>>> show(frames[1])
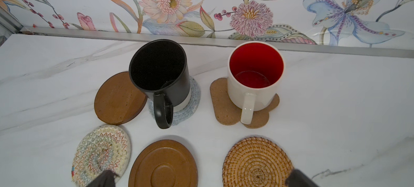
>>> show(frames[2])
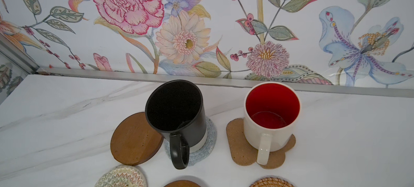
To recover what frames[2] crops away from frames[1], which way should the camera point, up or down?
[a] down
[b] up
[a] down
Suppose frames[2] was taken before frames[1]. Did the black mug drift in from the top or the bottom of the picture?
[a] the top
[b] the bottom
[b] the bottom
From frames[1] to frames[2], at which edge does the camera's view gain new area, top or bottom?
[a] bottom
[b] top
[b] top
